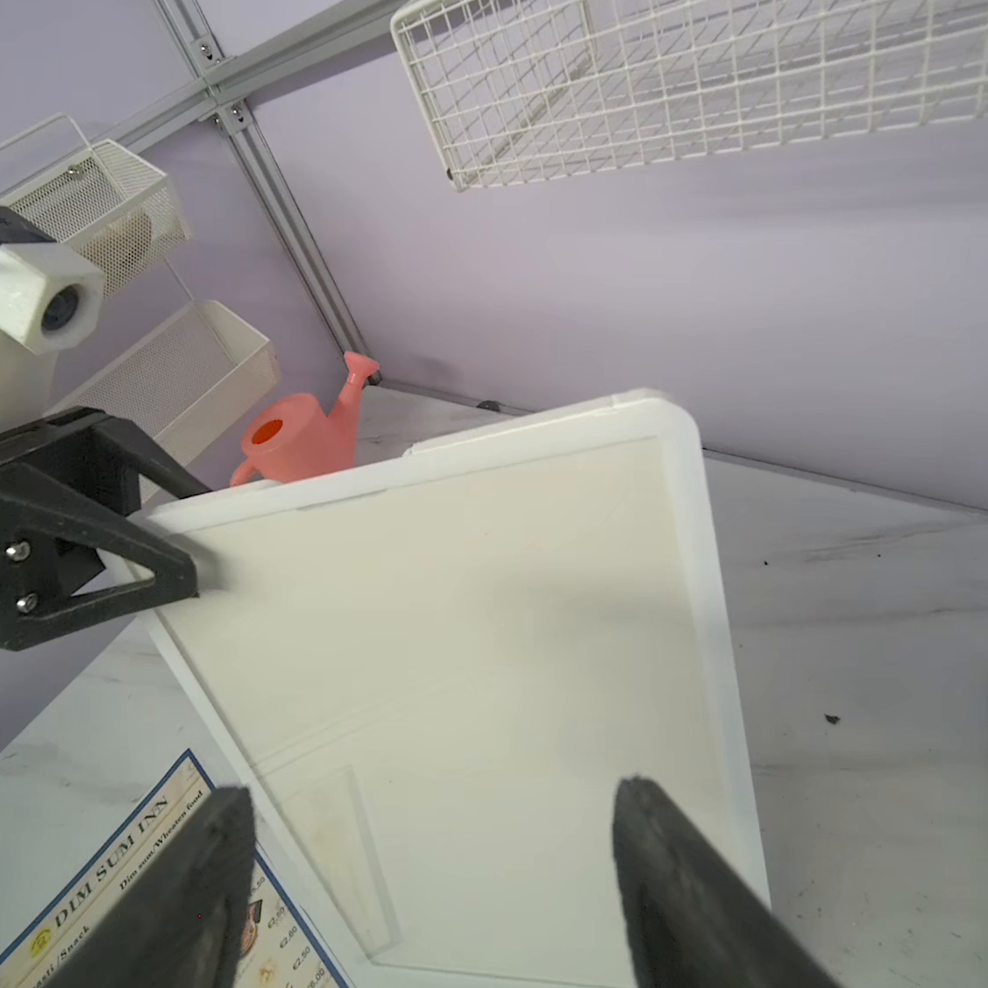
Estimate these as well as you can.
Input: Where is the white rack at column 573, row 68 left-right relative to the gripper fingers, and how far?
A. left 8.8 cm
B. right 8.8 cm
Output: B
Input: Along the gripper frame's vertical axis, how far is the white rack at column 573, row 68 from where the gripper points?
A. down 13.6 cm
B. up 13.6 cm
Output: B
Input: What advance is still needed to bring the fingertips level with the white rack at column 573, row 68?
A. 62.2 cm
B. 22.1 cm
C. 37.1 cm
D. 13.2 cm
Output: C
